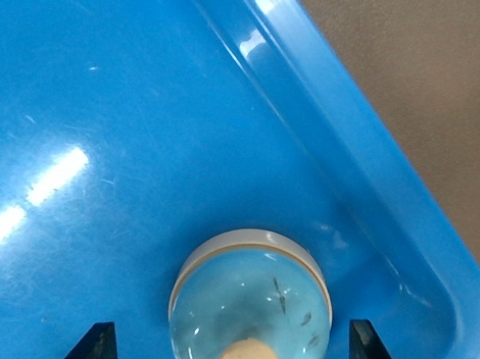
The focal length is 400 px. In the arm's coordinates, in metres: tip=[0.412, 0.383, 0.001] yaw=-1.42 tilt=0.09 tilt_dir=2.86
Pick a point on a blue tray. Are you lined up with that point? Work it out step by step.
Blue tray: pixel (141, 98)
Where the gripper would land: (232, 327)
Gap right in the image ≈ -0.032 m
Gap up in the image ≈ 0.093 m
Image right, in the arm's axes = (cos(yaw), sin(yaw)) = (cos(-1.42), sin(-1.42)) = (0.150, -0.989)
Image up, in the arm's axes = (-sin(yaw), cos(yaw)) = (0.989, 0.150)
Move = gap right × image right + gap up × image up = -0.032 × (0.150, -0.989) + 0.093 × (0.989, 0.150) = (0.087, 0.046) m
New position = tip + move = (0.412, 0.383) + (0.087, 0.046) = (0.499, 0.429) m
Distance to move = √(0.087² + 0.046²) = 0.098 m
Lined up (within 0.02 m)? 0.098 ≥ 0.02, so no
